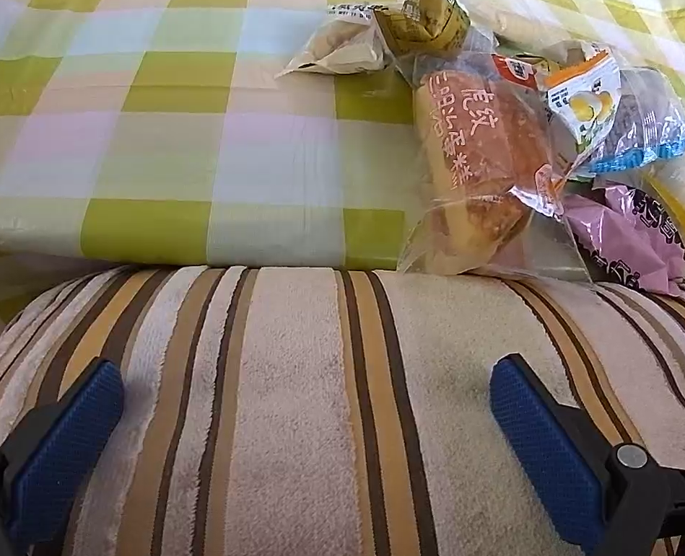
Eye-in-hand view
The camera sees the green packet located at (430, 11) at a depth of 181 mm.
The real-world distance between the striped towel-covered cushion located at (304, 372) and the spot at (205, 259) is approximately 81 mm.
Relative to the camera, the striped towel-covered cushion located at (304, 372) sits at a depth of 117 mm.
Between the green packet located at (430, 11) and the spot at (567, 337), the distance is 156 mm.
From the look of it, the spot at (215, 287) is 147 mm from the camera.
